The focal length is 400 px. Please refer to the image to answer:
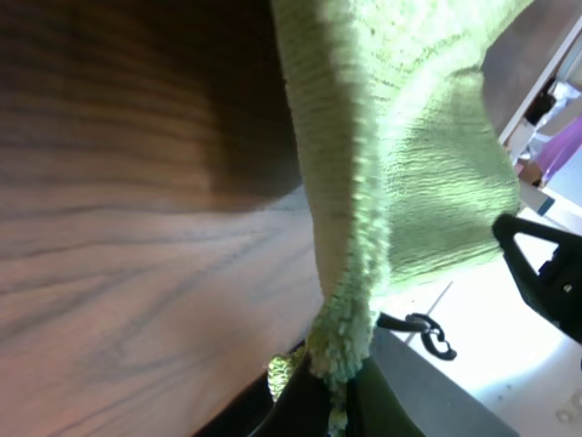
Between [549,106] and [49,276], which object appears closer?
[49,276]

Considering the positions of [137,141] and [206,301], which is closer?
[137,141]

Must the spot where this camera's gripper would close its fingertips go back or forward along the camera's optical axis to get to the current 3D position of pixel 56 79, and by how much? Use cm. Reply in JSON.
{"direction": "back", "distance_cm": 1.9}

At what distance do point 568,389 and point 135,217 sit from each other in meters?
3.341

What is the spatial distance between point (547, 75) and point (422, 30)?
1.033 metres

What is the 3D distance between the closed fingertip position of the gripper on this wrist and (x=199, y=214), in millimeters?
68

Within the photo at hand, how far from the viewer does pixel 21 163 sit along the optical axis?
0.262ft

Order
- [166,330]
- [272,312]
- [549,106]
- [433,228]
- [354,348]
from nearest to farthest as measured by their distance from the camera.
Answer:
[354,348] < [166,330] < [433,228] < [272,312] < [549,106]

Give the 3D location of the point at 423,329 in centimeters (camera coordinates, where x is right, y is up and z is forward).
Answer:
(54.9, -45.9, 157.6)

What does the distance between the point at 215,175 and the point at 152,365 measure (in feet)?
0.333

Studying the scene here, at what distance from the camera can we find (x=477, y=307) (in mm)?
2809

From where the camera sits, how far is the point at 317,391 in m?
0.068

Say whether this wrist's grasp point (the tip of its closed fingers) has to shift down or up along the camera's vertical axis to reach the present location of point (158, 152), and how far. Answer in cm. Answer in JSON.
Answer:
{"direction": "up", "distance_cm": 5.1}

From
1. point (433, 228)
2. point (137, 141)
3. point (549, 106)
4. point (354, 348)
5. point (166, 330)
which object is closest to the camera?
point (354, 348)

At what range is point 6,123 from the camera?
0.074 metres

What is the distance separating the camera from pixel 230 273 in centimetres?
18.8

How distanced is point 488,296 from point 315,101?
3081 mm

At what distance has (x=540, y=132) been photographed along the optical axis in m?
1.087

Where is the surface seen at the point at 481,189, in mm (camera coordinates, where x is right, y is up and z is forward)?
(132, 20, 260)

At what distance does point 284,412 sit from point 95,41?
74 millimetres

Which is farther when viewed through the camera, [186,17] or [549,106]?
[549,106]

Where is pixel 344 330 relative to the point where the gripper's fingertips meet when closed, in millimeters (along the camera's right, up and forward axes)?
(3, 11, -14)

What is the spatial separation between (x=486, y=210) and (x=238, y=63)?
0.219 meters

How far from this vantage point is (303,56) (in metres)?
0.101

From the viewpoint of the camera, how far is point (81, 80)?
79mm

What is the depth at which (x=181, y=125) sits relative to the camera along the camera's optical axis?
106 millimetres

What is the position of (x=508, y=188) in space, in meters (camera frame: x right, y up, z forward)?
(0.158, 0.022, 0.270)
